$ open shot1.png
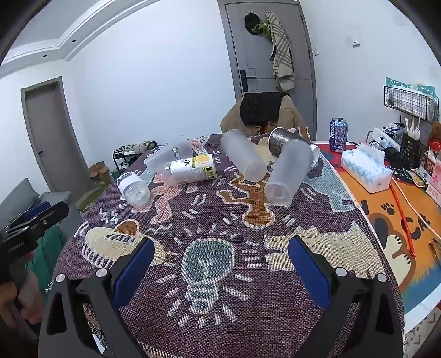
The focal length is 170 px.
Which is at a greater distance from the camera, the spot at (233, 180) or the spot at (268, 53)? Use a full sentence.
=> In terms of distance to the camera, between the spot at (233, 180) and the spot at (268, 53) the larger belongs to the spot at (268, 53).
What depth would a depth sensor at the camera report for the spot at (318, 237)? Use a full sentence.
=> Relative to the camera, the spot at (318, 237) sits at a depth of 0.23 meters.
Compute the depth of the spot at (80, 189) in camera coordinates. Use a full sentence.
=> The z-distance from the camera to the spot at (80, 189) is 2.10 meters.
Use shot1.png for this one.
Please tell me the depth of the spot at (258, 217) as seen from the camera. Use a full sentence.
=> Looking through the camera, the spot at (258, 217) is about 0.30 meters away.
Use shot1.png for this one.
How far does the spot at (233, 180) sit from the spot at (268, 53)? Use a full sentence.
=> A straight line from the spot at (268, 53) to the spot at (233, 180) would be 1.67 meters long.
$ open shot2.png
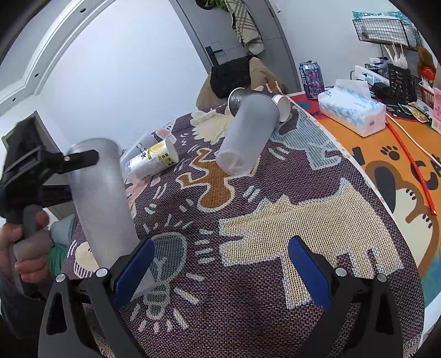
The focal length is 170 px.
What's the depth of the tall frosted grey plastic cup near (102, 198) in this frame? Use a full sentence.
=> The distance from the camera to the tall frosted grey plastic cup near (102, 198) is 0.15 meters.
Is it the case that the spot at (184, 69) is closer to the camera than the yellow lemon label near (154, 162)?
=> no
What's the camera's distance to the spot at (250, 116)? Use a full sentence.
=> Measured from the camera, the spot at (250, 116) is 0.27 meters away.
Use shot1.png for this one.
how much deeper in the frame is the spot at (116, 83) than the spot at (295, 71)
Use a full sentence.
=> The additional distance from the camera to the spot at (116, 83), beyond the spot at (295, 71), is 0.22 meters.
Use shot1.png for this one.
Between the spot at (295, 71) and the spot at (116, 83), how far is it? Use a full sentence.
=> Measured in 3D, the distance from the spot at (116, 83) to the spot at (295, 71) is 2.11 meters.
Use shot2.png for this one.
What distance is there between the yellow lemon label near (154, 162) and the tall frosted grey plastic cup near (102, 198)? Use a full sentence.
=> distance from the yellow lemon label near (154, 162) to the tall frosted grey plastic cup near (102, 198) is roughly 0.21 meters
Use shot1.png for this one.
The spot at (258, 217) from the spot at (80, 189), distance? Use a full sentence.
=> Taking depth into account, the spot at (258, 217) and the spot at (80, 189) are 3.00 meters apart.
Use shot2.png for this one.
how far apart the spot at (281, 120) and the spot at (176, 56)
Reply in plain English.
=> Straight-line distance, the spot at (281, 120) to the spot at (176, 56): 1.62 meters.
